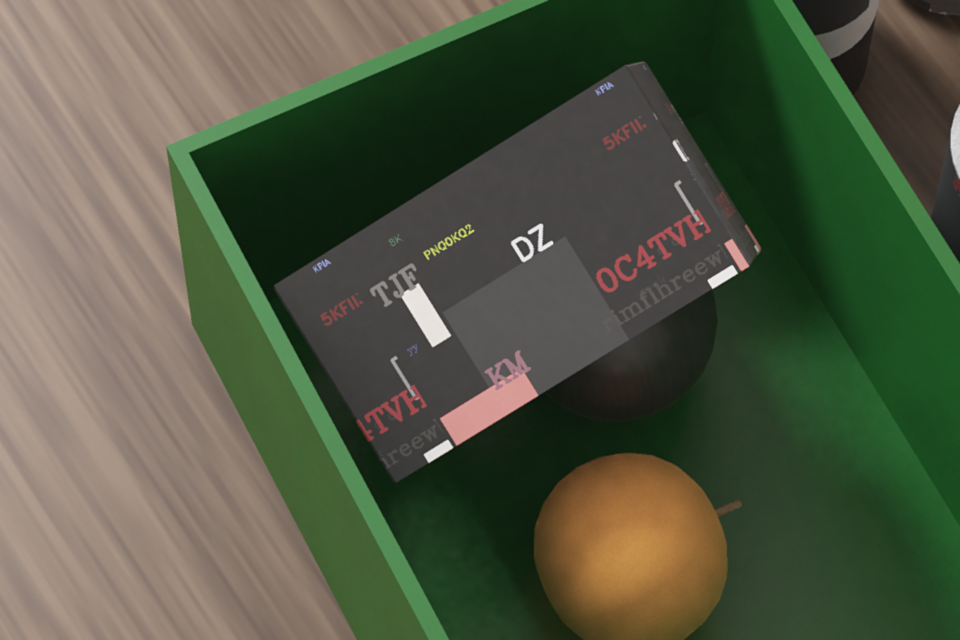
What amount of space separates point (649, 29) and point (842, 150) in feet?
0.289

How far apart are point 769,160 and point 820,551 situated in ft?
0.441

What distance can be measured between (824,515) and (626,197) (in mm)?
162

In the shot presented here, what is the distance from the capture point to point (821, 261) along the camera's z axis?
123.8cm

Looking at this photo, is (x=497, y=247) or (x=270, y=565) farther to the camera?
(x=270, y=565)

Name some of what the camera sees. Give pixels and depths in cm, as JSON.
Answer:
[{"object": "box", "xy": [518, 270], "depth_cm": 111.9}]

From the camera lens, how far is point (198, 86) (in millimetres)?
1299

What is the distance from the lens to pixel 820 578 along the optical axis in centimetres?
120.9

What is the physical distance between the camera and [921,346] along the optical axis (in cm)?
117.9

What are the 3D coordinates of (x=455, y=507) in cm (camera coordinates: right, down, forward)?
(-0.8, 6.2, 122.0)

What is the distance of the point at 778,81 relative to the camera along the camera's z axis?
1.203 m

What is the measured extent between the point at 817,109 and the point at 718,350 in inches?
4.24

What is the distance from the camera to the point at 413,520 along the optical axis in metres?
1.218

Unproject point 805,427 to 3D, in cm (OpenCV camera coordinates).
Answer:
(10.9, 3.6, 123.4)

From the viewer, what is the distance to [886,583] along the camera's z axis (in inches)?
47.56

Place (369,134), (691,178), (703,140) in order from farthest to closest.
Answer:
1. (703,140)
2. (369,134)
3. (691,178)

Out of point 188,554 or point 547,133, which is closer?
point 547,133

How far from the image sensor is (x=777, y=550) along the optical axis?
3.981ft
